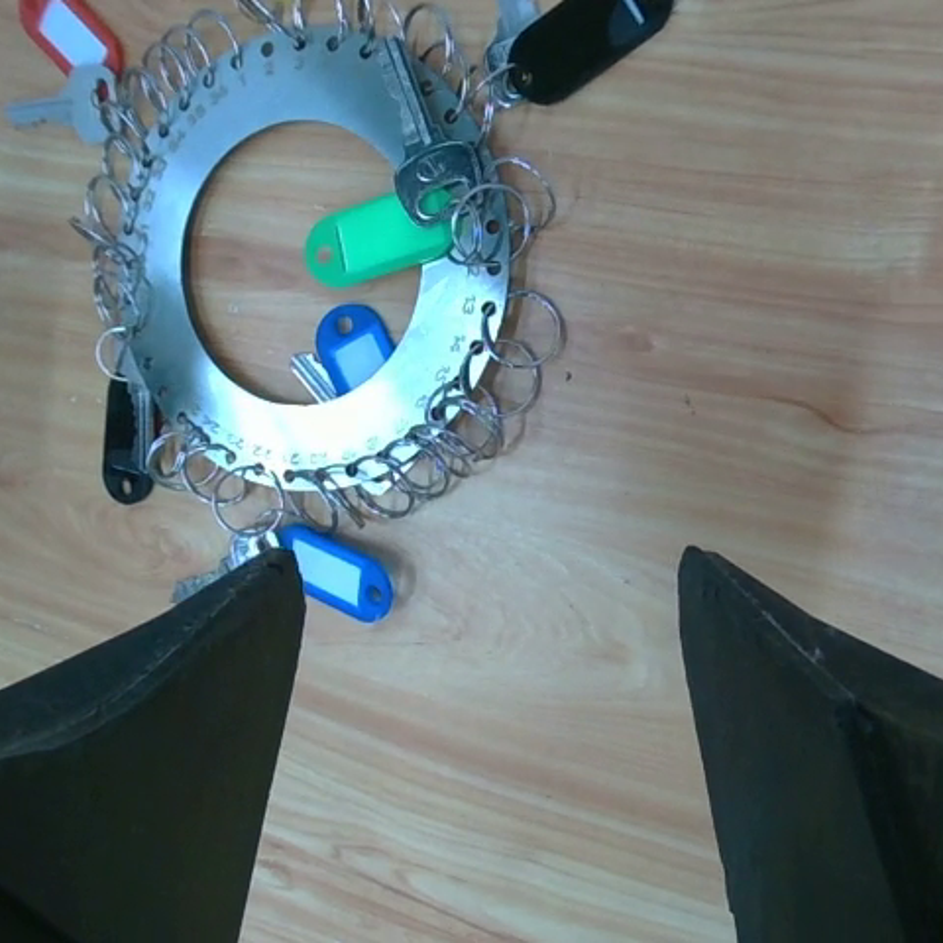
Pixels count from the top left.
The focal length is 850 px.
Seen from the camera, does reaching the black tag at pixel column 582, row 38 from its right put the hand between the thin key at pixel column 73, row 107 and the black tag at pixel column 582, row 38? no
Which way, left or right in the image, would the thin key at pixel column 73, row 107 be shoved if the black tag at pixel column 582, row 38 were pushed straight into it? left
